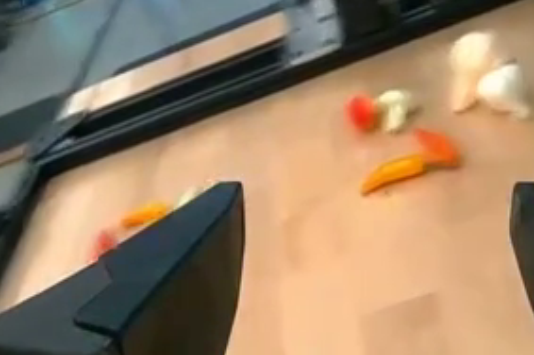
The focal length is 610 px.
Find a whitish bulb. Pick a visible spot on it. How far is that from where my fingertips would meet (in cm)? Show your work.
Where the fingertips would meet: pixel (386, 218), depth ≈ 11.0 cm
Whitish bulb: pixel (502, 89), depth ≈ 43.9 cm
Forward = object depth - fingertip depth = 43.9 - 11.0 = 32.9 cm
Right of the fingertips ≈ 11.4 cm
Down from the fingertips ≈ -3.5 cm
Distance = sqrt(forward^2 + right^2 + down^2) = sqrt(32.9^2 + 11.4^2 + (-3.5)^2) = 35.0 cm
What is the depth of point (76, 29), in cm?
366.0
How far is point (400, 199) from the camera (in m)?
0.42
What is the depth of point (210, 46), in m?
0.71
